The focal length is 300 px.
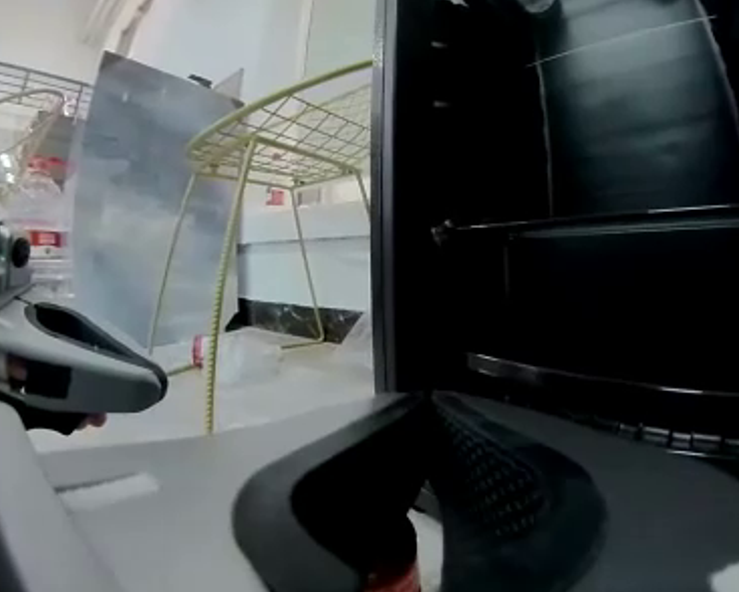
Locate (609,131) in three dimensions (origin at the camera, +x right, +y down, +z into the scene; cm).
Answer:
(33.1, -22.4, 30.1)

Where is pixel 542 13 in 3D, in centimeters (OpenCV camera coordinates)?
(27.6, -47.5, 32.3)

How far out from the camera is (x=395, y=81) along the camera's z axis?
0.21 m

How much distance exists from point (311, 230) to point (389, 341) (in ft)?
2.25

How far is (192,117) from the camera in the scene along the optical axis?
816mm

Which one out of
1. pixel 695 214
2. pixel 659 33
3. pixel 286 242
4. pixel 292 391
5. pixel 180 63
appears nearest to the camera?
pixel 695 214

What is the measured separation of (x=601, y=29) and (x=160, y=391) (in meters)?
0.65

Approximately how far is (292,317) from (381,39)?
836 mm

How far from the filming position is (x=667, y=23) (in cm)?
18.4

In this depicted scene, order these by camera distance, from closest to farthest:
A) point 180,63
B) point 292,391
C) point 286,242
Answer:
point 292,391
point 286,242
point 180,63

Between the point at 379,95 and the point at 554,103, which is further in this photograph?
the point at 554,103

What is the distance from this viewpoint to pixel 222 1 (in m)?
1.10

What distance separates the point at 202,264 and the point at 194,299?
0.11 metres

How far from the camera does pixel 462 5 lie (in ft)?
0.80

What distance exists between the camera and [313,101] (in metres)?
1.05

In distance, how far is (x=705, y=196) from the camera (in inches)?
8.68

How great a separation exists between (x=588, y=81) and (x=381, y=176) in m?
0.38

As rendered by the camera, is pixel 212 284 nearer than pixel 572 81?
No

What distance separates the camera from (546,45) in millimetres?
334

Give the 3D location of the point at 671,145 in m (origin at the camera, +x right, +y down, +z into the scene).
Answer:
(0.382, -0.182, 0.239)

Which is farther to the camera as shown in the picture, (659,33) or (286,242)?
(286,242)

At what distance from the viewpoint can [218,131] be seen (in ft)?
1.33

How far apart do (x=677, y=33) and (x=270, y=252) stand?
1113 mm
